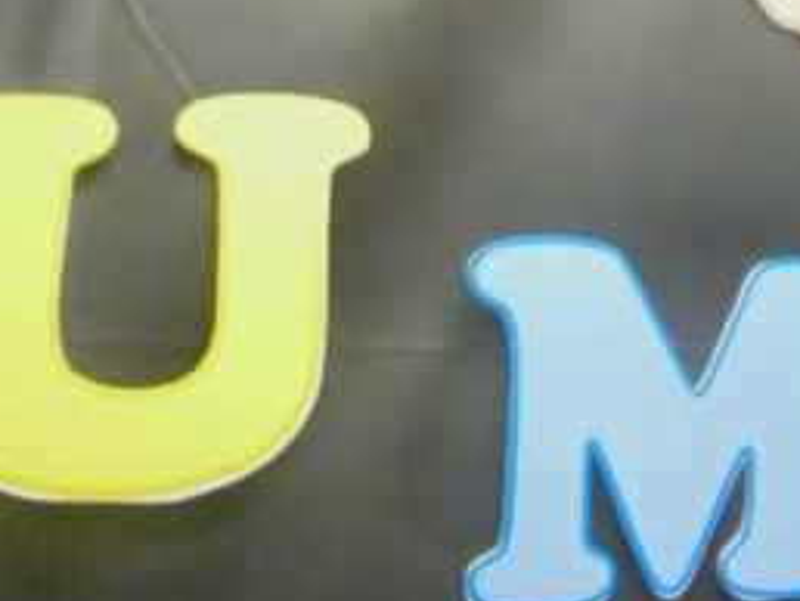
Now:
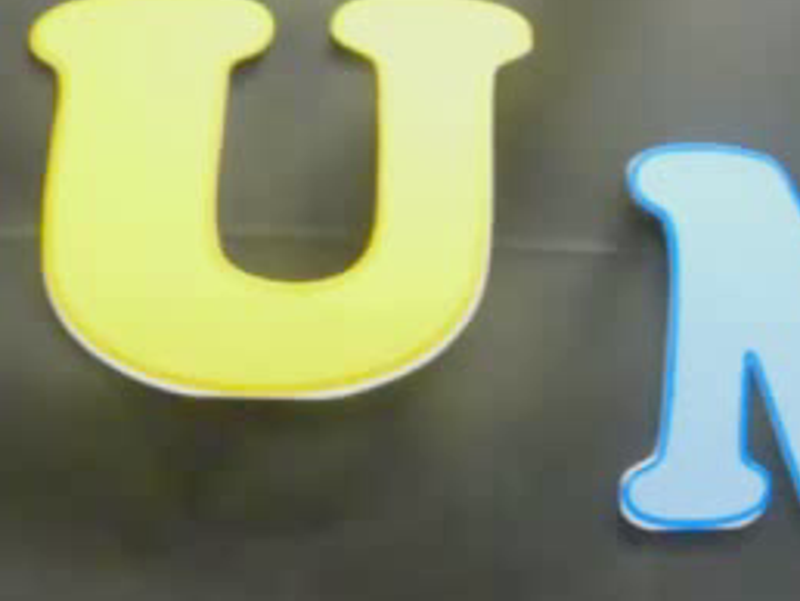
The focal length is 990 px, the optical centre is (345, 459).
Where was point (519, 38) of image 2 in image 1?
[358, 137]
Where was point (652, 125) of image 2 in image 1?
[495, 217]
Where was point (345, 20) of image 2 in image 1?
[188, 122]
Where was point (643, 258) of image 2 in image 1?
[484, 352]
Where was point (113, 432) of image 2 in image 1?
out of view
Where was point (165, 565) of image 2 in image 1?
out of view
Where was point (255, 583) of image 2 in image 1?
out of view
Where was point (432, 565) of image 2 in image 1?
out of view
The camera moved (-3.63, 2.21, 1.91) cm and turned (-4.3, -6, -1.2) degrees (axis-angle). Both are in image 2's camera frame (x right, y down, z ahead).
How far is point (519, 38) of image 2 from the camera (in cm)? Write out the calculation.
In image 1: (358, 137)
Lens distortion: too large to triangulate
Estimated depth ~ 65.6 cm
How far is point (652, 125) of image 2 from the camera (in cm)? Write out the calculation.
In image 1: (495, 217)
Lens distortion: too large to triangulate
Estimated depth ~ 66.9 cm
